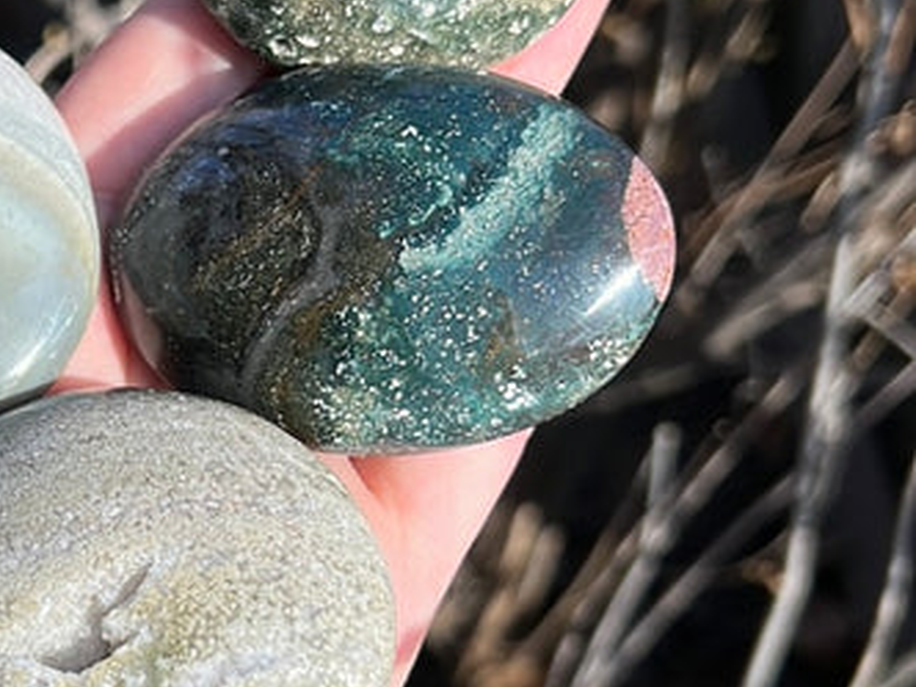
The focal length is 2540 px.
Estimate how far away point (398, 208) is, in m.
0.31
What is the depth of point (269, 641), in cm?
28.4
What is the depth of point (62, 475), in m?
0.30
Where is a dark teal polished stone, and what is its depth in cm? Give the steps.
Position in the image: (393, 255)
Edge pixels: (111, 260), (669, 249)
Size in the image = √((669 - 111)² + (260 - 249)²) = 558 px
Real size ≈ 6.8 cm
Depth = focal length × real size / size in the image = 2540 × 6.8 / 558 = 31.0 cm
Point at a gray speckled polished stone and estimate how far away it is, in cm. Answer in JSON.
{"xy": [111, 646], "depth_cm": 28.6}
